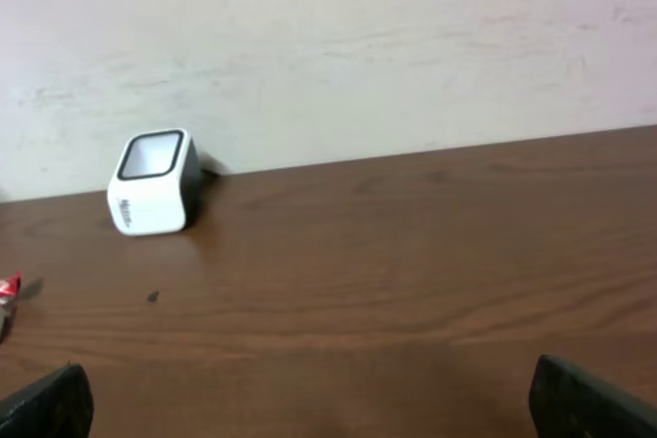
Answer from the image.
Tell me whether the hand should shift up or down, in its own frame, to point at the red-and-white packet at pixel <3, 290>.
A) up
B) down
B) down

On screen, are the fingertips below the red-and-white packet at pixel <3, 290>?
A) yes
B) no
A) yes

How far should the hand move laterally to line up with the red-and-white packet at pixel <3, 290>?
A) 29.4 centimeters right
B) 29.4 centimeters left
B) 29.4 centimeters left

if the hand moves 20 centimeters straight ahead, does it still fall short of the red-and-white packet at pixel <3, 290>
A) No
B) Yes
B) Yes

